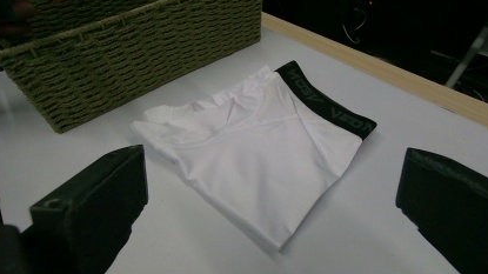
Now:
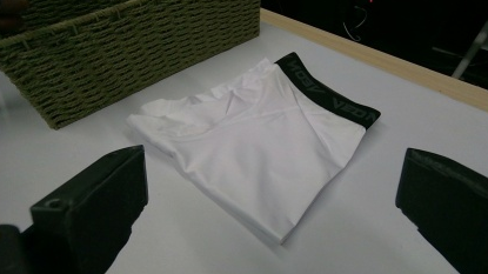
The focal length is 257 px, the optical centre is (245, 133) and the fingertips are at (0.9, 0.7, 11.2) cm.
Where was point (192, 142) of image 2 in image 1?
[194, 150]
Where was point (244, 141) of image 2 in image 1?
[244, 149]
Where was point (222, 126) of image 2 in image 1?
[223, 134]
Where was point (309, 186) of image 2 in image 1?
[307, 195]
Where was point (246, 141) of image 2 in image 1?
[246, 149]
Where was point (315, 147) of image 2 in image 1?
[313, 157]
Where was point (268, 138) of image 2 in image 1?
[268, 146]
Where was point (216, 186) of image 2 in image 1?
[218, 194]
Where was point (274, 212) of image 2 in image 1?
[273, 221]
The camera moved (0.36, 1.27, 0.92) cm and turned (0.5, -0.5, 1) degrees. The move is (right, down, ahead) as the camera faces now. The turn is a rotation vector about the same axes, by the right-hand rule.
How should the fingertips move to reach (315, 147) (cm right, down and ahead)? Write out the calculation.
In image 1: (313, 157)
Lens distortion: small
Corrected for the turn = (313, 157) rotated by (-0.5, 0.5, -1) degrees = (316, 158)
Parallax in y = 158 - 147 = 11 px
Pixels from centre = 158 - 133 = 25 px
Depth = (focal length * move down - pixels from centre * move ahead) / parallax = (257 * 1.27 - 25 * 0.92) / 11 = (326.39 - 23) / 11 = 303.39 / 11 = 27.6 cm
Right of the camera = (x - centre x) * depth / focal length = (315 - 245) * 27.6 / 257 = 7.5 cm
Down from the camera = (y - centre y) * depth / focal length = (147 - 133) * 27.6 / 257 = 1.5 cm
From the fingertips = (right, down, depth) - fingertips = (7.5, 1.5, 27.6) - (0.9, 0.7, 11.2) = (6.6, 0.8, 16.4) cm
Between the fingers? no
